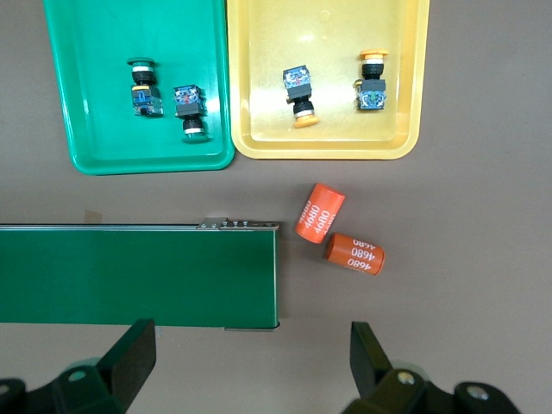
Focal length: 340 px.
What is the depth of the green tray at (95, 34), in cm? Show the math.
Real span ≈ 24.9 cm
Opposite edges: (59, 88), (228, 80)
Span in pixels = √((228 − 59)² + (88 − 80)²) = 169 px
Depth = focal length × real span / span in pixels = 340 × 24.9 / 169 = 50.1 cm
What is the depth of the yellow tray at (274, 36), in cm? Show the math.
Real span ≈ 26.4 cm
Opposite edges: (230, 79), (422, 79)
Span in pixels = 422 − 230 = 192 px
Depth = focal length × real span / span in pixels = 340 × 26.4 / 192 = 46.8 cm
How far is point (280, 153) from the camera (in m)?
0.486
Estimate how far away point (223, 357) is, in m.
0.588
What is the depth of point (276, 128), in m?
0.503
